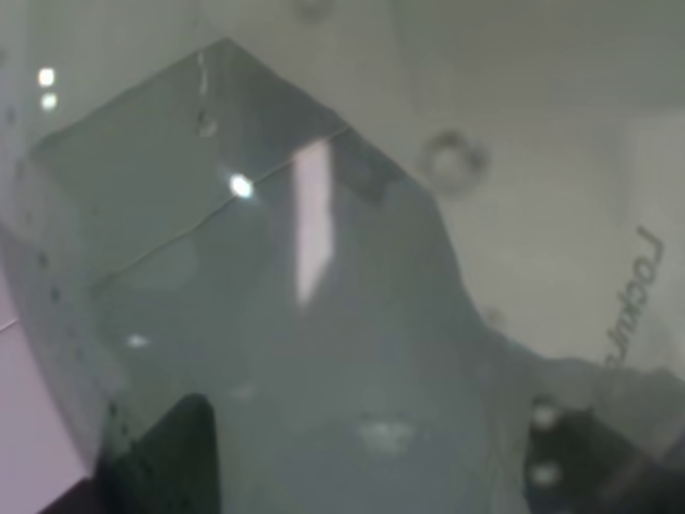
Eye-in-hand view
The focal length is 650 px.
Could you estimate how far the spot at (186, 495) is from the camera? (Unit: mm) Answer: 103 millimetres
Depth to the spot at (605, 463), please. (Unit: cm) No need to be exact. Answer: 9 centimetres
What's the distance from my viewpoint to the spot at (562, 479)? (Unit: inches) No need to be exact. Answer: 4 inches
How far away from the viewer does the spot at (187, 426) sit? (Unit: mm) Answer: 107 millimetres
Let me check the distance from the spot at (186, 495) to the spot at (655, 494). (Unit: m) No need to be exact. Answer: 0.07 metres
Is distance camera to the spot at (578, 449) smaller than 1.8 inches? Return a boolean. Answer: false
